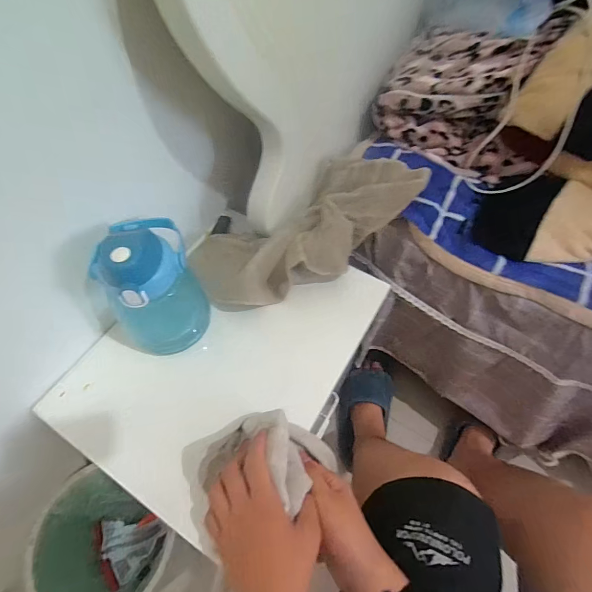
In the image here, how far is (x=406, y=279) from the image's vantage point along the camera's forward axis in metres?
0.666

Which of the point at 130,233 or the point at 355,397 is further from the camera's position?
the point at 355,397

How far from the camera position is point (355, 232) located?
1.984ft

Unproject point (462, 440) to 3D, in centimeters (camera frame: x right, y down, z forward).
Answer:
(38.7, 33.6, 81.8)

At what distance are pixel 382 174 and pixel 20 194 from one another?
0.568 m

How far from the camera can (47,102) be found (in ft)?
1.742

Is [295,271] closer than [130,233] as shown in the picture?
No

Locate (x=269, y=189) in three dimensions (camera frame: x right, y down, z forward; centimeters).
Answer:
(-4.0, -16.2, 53.5)

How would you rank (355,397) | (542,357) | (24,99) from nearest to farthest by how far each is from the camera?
(24,99) < (542,357) < (355,397)

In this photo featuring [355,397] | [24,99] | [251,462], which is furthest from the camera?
[355,397]

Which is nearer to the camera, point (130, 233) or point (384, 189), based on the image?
point (130, 233)

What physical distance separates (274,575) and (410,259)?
50.9 centimetres

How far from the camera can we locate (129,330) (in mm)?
485

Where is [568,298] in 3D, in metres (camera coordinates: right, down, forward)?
(0.442, 0.004, 0.571)

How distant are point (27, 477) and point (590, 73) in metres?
1.170

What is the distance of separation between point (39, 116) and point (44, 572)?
0.701 metres

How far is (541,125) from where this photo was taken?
1.852 ft

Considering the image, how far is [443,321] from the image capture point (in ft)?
2.215

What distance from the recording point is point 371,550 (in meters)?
0.345

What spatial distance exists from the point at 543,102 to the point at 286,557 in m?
0.717

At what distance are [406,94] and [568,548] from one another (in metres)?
0.704

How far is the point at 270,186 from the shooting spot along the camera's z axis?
21.02 inches

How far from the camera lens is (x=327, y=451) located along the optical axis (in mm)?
458
